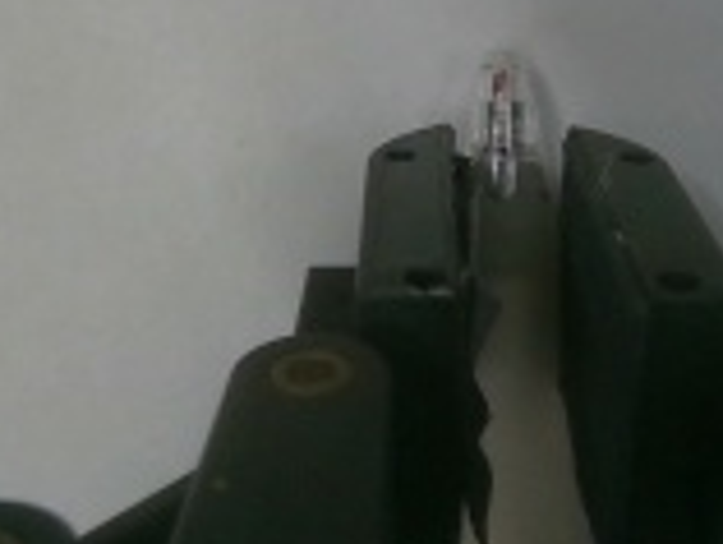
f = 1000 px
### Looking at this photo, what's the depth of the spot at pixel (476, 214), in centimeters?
9.0

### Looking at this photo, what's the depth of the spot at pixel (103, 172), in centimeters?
11.4

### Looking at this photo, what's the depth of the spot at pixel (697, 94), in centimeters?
10.8

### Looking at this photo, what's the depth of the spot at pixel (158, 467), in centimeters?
11.4

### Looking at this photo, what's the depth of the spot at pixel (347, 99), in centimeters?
11.1

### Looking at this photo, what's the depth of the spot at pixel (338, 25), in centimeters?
11.1

